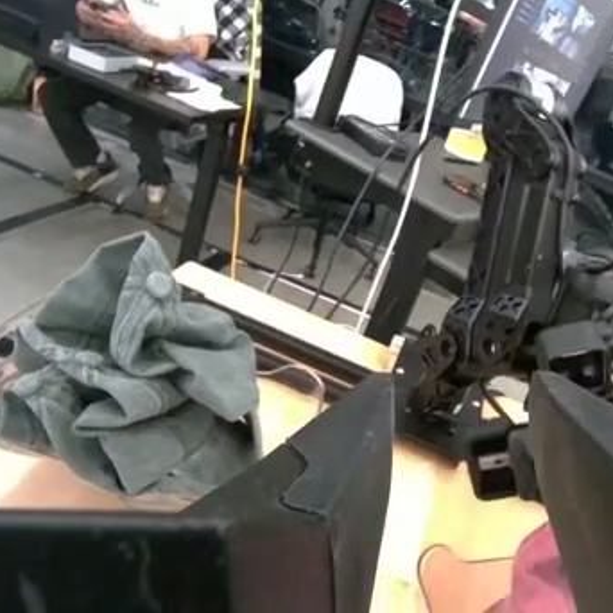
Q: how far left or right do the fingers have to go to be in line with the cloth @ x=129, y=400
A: Left: 167 mm
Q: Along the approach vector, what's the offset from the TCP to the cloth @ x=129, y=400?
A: About 201 mm
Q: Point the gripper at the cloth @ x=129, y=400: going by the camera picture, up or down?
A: Down
